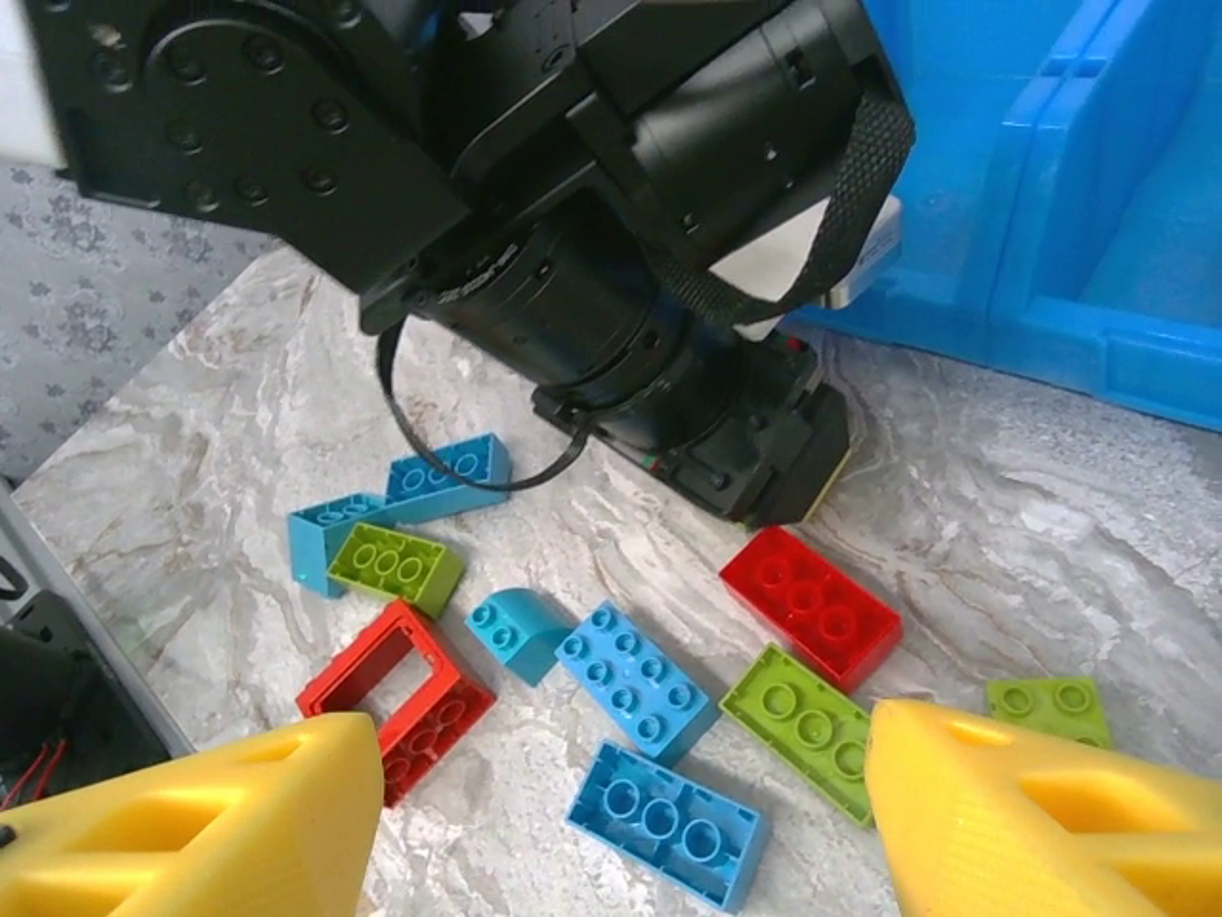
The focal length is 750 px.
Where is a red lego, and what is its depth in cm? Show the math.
Location: (833, 625)
Edges: (745, 549), (879, 662)
Size in pixels = √((879 - 745)² + (662 - 549)²) = 175 px
Actual size ≈ 6.5 cm
Depth = focal length × actual size / size in pixels = 750 × 6.5 / 175 = 27.9 cm
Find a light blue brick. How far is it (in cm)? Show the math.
Location: (652, 698)
Edges: (578, 626), (694, 742)
Size in pixels = √((694 - 578)² + (742 - 626)²) = 164 px
Actual size ≈ 6.6 cm
Depth = focal length × actual size / size in pixels = 750 × 6.6 / 164 = 30.2 cm
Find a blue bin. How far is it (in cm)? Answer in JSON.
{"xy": [1058, 190], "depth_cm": 25.5}
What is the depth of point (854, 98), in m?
0.151
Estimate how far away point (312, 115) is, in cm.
13.4
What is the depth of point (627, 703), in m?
0.281
